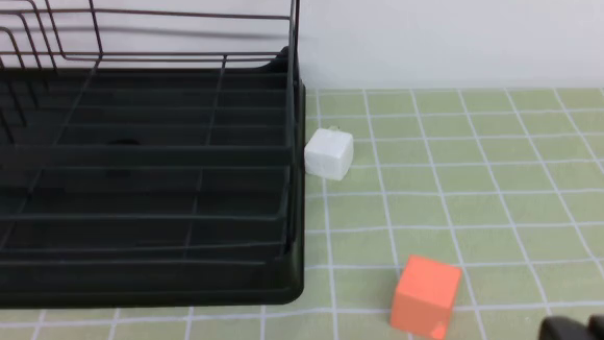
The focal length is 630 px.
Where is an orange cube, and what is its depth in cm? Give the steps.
Pixel: (426, 296)
Endpoints: (414, 334), (434, 261)
Size in the image = √((434 - 414)² + (334 - 261)²) = 76 px
Actual size ≈ 4.8 cm
Distance from the camera = focal length · actual size / size in the image = 630 · 4.8 / 76 = 39.8 cm
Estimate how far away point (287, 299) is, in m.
0.414
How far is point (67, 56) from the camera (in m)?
0.626
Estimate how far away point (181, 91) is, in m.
0.571
